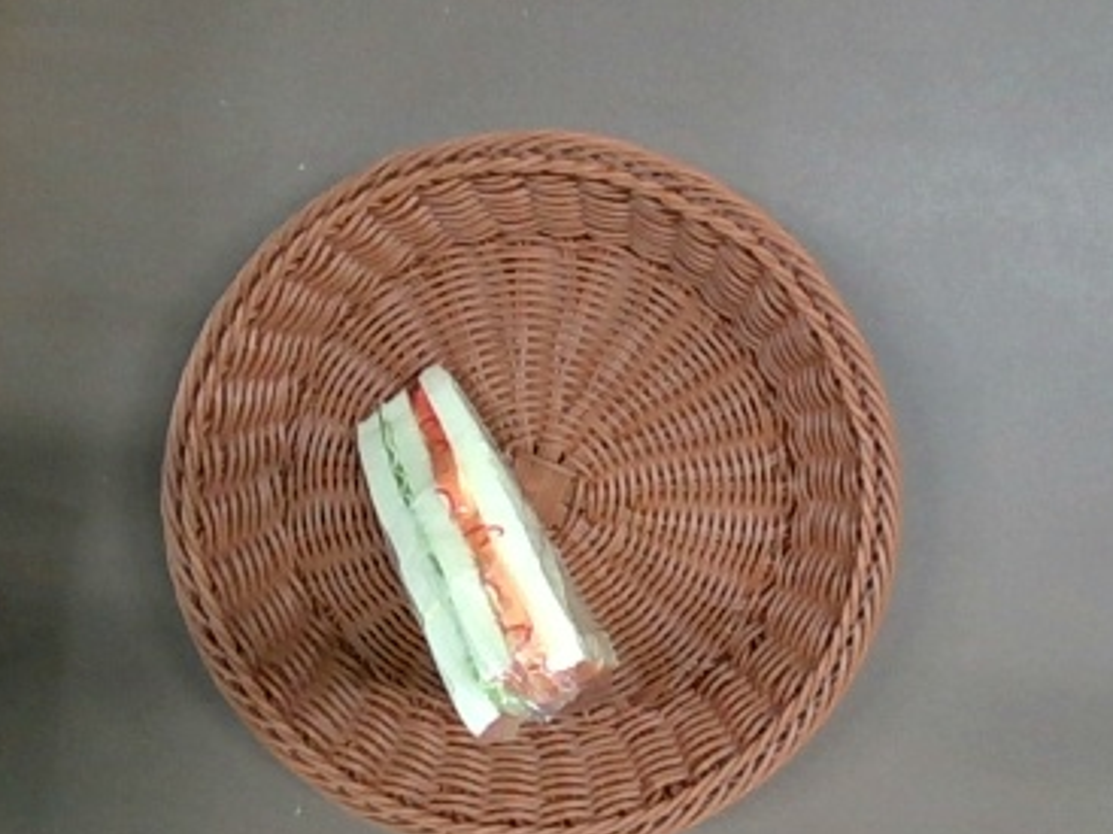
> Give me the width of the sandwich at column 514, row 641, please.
5.4 cm
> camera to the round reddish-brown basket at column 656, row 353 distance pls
49.9 cm
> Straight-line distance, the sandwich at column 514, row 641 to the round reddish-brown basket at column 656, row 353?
14.9 cm
